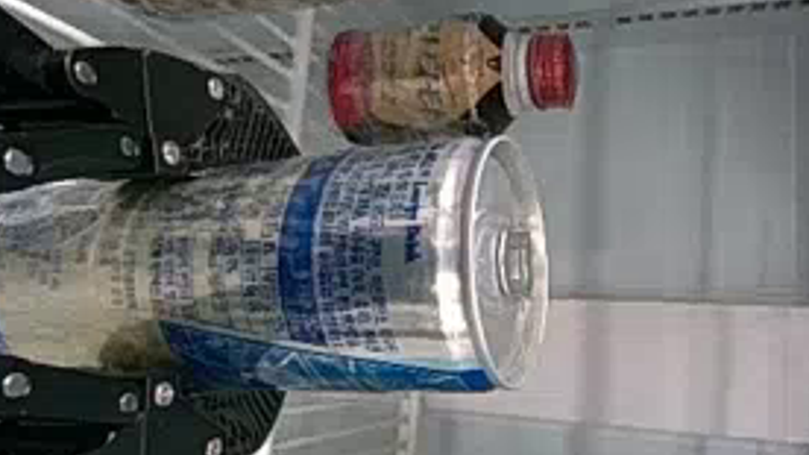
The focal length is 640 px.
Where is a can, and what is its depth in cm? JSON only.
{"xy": [338, 271], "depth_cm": 11.9}
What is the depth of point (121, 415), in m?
0.12
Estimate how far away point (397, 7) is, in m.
0.42
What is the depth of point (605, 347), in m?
0.43
